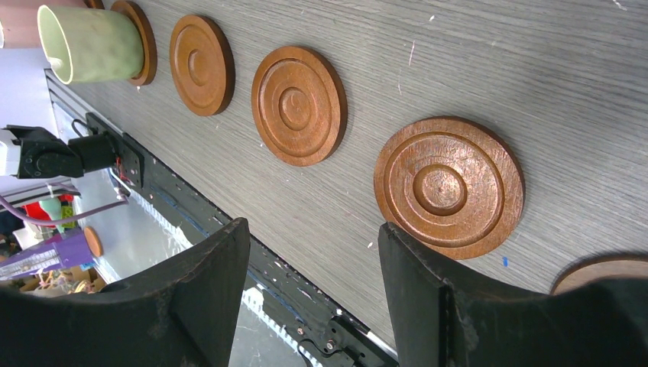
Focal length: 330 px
To grab the darker coaster located at x=448, y=183, do I steer left or right?
Right
How far to go forward till I'm level with the ringed coaster located at x=201, y=57 (cm)?
~26.8 centimetres
What lateral correction lines the TCP up with the cream-yellow cup (cm)?
26.5 centimetres to the left
What is the lateral distance, with direction, from the gripper tips to the ringed coaster located at x=201, y=57 (cm)?
13.0 centimetres to the left
Tool tip moves 51 centimetres along its heading. Still short of the cream-yellow cup afterwards?
No
What is the depth gap between the gripper fingertips and the darker coaster located at x=448, y=183, along the approach direction only (cm)?
~7.5 centimetres
